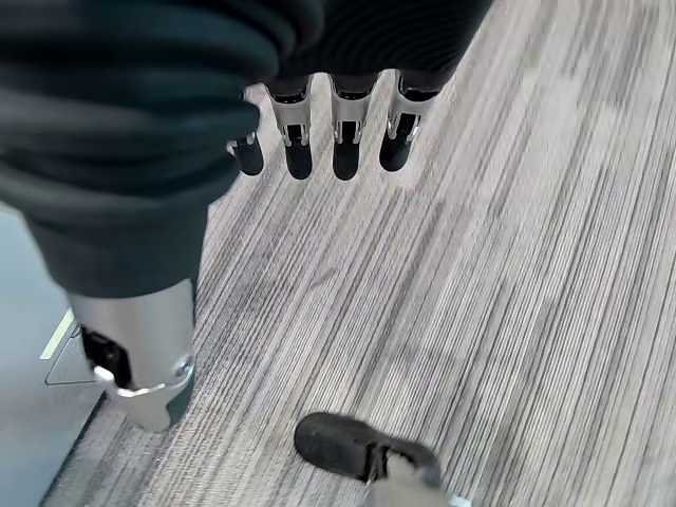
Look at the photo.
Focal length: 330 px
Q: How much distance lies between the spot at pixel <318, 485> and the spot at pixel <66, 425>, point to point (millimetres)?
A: About 324mm, straight-line.
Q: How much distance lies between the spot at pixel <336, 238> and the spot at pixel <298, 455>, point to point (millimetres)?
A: About 293mm, straight-line.
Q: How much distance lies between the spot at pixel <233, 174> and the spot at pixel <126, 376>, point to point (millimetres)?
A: About 46mm, straight-line.
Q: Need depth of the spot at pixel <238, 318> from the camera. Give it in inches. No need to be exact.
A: Approximately 19in.
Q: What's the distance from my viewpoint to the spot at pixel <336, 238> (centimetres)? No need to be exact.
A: Close to 49cm.
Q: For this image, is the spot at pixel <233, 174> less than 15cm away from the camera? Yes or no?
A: Yes.
